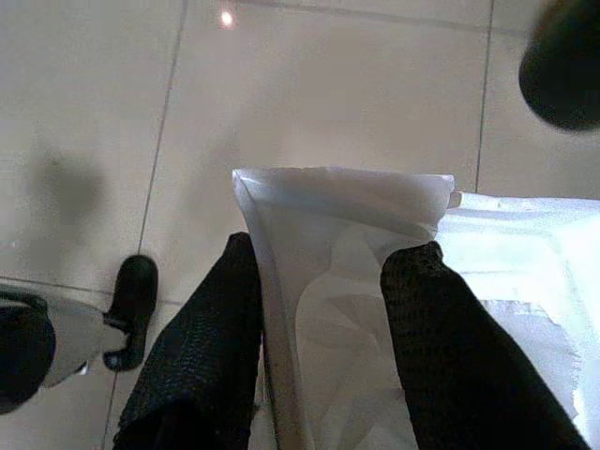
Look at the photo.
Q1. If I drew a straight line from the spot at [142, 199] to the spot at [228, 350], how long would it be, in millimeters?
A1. It's about 624 millimeters.

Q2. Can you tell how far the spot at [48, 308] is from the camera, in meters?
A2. The camera is 0.369 meters from the spot at [48, 308].

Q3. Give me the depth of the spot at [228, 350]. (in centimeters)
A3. Roughly 6.1 centimeters from the viewpoint.

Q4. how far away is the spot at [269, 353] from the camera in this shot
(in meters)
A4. Its depth is about 0.074 meters.

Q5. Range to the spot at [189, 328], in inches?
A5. It's about 2.5 inches away.

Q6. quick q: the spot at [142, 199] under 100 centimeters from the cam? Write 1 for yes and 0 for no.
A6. 1

